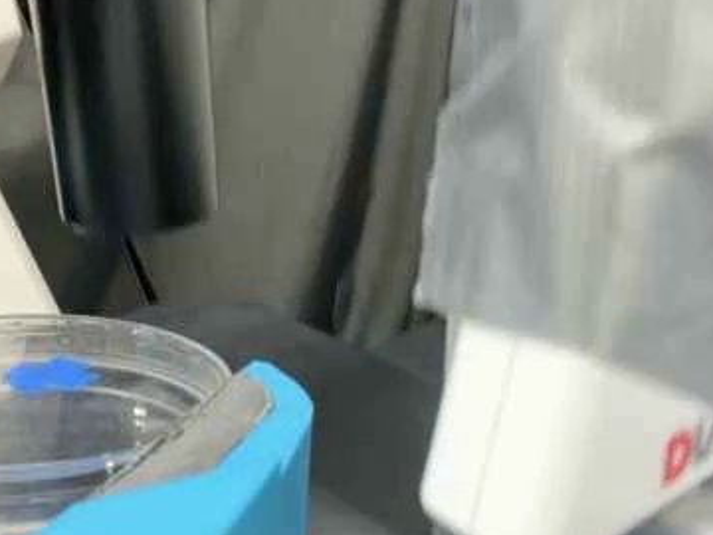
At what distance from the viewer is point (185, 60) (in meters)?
0.22

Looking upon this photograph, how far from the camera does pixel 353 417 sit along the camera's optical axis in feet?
0.94

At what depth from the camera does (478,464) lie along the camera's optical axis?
0.328ft

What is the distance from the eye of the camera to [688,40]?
89 millimetres

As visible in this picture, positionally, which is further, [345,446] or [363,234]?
[363,234]

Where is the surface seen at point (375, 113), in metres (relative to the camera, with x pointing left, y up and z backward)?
(-0.020, 0.176, -1.007)

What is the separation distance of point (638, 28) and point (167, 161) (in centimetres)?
15.6

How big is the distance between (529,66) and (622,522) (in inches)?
2.06

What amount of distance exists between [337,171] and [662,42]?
0.93m

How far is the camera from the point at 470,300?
104 mm

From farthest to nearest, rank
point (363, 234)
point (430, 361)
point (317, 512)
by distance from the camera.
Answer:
1. point (363, 234)
2. point (430, 361)
3. point (317, 512)

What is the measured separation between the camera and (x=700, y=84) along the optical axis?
0.09 meters

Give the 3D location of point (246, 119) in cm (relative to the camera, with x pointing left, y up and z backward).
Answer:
(11.8, 15.9, -92.5)

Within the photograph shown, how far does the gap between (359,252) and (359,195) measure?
7.6 centimetres

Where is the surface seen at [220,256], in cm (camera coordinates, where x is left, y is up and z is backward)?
(15.4, 1.3, -96.9)

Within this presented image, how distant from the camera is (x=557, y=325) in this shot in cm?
9.5

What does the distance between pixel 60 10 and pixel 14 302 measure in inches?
6.82

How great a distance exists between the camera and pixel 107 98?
0.712ft

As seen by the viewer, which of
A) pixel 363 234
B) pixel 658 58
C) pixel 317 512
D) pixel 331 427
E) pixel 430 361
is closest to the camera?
pixel 658 58

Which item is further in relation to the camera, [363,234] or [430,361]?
[363,234]

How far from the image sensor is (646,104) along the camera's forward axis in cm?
9.0

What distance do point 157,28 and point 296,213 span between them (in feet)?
2.58
